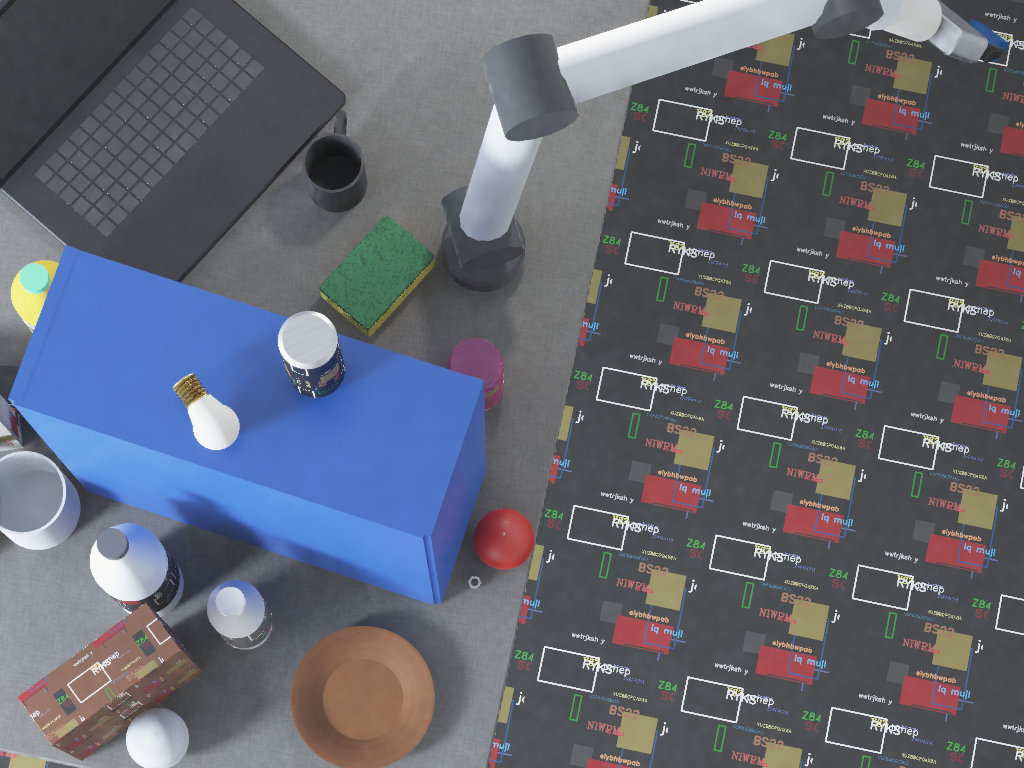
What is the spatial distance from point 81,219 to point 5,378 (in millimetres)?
203

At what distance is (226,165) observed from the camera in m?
3.12

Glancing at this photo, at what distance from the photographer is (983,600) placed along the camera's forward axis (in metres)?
3.82

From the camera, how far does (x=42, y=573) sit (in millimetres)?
3040

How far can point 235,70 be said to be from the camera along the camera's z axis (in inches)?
123.89

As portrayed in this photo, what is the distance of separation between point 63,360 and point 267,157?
0.59m

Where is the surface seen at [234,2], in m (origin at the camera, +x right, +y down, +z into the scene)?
(-0.316, -0.435, 3.165)

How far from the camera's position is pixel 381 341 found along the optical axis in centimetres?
309.6

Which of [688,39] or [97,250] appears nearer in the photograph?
[688,39]

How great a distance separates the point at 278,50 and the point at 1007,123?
1.26 metres

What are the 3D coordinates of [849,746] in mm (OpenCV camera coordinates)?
(459, 493, 3778)

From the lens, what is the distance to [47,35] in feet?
9.96

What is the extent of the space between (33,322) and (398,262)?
1.340 feet

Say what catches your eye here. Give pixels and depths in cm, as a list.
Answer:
- ball (157,738): 293.7 cm
- jar (480,365): 296.1 cm

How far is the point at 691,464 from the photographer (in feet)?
12.65

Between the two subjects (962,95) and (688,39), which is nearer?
(688,39)

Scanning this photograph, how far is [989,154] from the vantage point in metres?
3.95

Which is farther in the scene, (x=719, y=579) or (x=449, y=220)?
(x=719, y=579)
